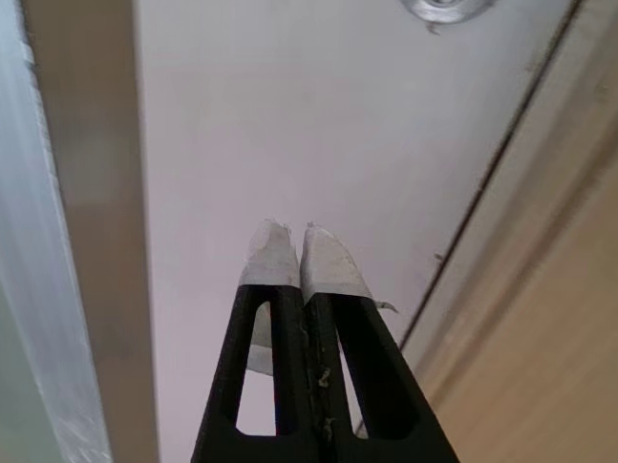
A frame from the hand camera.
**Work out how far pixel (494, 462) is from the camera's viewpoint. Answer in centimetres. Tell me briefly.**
From the lens, pixel (494, 462) is about 25.5 cm away.

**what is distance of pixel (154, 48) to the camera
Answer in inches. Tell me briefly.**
Looking through the camera, pixel (154, 48) is about 14.8 in away.

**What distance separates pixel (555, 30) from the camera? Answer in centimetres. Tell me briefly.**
Pixel (555, 30) is at a depth of 29.8 cm.

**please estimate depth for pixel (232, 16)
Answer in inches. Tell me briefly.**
Pixel (232, 16) sits 13.6 in from the camera.

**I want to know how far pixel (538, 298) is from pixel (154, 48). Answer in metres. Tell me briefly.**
Measured point to point, pixel (538, 298) and pixel (154, 48) are 0.278 m apart.

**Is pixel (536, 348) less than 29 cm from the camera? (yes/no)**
yes

